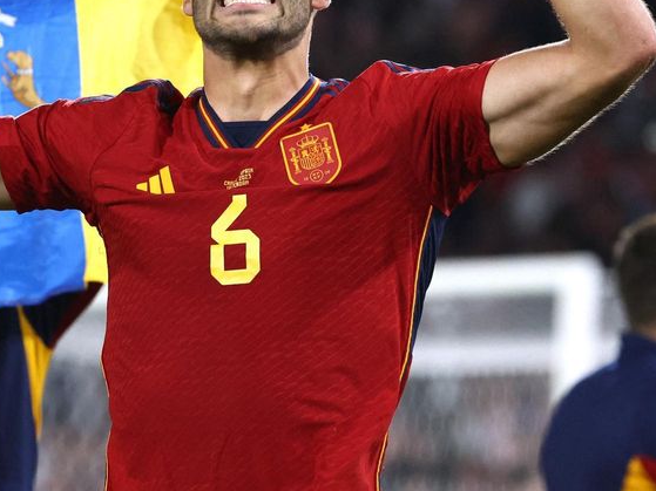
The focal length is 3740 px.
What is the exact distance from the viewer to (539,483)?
59.5 ft

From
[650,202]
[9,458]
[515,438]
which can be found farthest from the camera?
[650,202]

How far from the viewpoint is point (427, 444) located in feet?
60.4

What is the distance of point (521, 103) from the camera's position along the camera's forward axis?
623 cm

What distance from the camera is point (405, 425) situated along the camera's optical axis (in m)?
18.7

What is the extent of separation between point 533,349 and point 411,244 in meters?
11.6

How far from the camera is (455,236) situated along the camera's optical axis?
1061 inches

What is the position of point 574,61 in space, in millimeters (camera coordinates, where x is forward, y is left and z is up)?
(6106, -402, 300)

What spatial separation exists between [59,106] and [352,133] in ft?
2.54

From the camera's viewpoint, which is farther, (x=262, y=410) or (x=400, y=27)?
(x=400, y=27)

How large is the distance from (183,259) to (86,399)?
43.5 feet

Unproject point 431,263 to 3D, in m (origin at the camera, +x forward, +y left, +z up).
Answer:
(6.67, -0.18, -0.03)

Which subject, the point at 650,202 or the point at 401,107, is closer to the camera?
the point at 401,107

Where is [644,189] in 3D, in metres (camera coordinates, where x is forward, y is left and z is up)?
(25.71, -2.17, 0.39)

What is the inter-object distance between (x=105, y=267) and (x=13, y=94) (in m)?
0.49

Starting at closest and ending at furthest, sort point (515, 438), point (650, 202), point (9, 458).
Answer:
1. point (9, 458)
2. point (515, 438)
3. point (650, 202)

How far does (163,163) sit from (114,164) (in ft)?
0.41

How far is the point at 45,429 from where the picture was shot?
19626mm

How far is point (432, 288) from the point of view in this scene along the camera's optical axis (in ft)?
55.7

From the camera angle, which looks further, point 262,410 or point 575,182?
point 575,182

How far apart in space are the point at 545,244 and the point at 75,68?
55.5 ft

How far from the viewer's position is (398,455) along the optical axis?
18.5m

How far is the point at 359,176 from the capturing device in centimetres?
637
